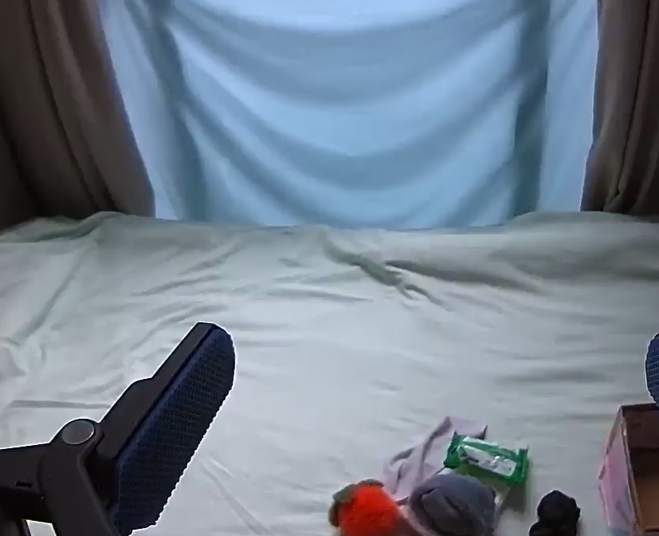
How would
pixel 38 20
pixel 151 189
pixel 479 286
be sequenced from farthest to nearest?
pixel 151 189, pixel 38 20, pixel 479 286

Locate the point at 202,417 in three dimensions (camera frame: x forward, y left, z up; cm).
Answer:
(10.5, 2.9, -3.4)

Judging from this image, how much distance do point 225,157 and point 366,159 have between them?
0.359 m

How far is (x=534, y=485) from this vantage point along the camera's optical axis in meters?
0.516

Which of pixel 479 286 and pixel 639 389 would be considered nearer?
pixel 639 389

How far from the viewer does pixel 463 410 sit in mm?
626

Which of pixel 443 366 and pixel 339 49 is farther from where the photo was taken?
pixel 339 49

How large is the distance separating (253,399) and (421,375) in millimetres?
246

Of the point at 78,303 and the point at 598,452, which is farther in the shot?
the point at 78,303

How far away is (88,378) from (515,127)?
1.010m

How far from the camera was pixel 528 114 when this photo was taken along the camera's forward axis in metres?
0.994

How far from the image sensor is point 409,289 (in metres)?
0.831

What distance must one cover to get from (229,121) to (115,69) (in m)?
0.366

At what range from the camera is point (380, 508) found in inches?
19.28

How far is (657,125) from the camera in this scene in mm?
729

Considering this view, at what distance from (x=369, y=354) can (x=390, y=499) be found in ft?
0.879

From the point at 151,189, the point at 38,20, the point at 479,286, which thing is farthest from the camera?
the point at 151,189

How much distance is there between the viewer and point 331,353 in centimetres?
74.9

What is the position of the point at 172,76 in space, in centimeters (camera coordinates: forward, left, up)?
(112.2, 41.1, 45.2)

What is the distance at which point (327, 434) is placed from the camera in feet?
2.084

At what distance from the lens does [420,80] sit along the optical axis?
997 mm

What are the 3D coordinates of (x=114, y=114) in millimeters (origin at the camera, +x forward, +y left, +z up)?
(1101, 552, 351)

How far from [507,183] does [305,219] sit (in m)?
0.506
